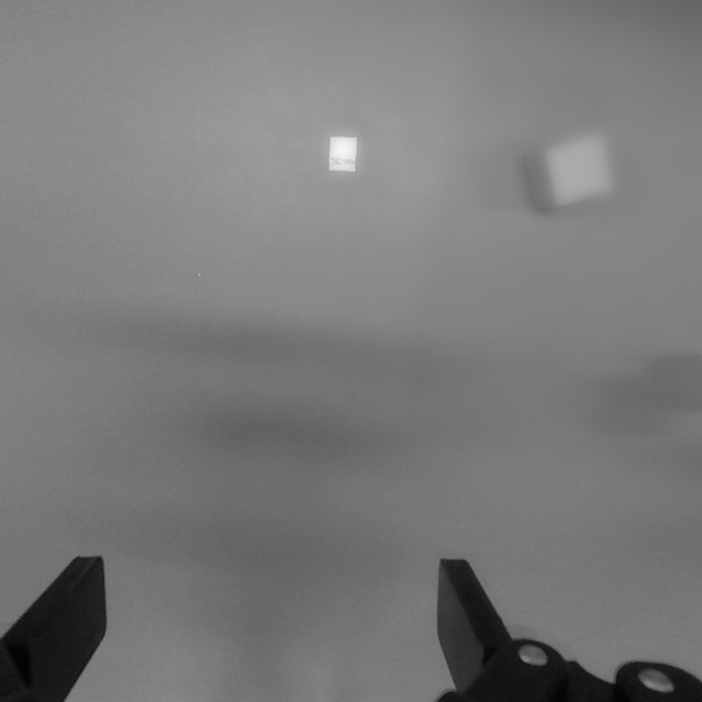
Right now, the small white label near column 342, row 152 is 16.7 inches from the gripper tips.
